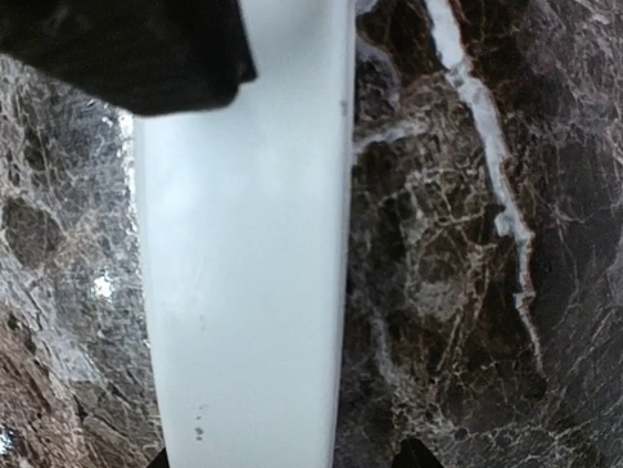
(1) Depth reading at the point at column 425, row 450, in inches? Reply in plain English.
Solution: The distance from the camera to the point at column 425, row 450 is 3.3in.
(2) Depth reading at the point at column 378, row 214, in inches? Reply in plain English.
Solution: The distance from the camera to the point at column 378, row 214 is 3.2in.
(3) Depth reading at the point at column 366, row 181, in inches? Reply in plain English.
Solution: The distance from the camera to the point at column 366, row 181 is 3.2in.
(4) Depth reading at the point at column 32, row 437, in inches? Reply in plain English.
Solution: The distance from the camera to the point at column 32, row 437 is 3.9in.
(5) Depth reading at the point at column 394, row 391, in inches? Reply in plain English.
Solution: The distance from the camera to the point at column 394, row 391 is 3.6in.
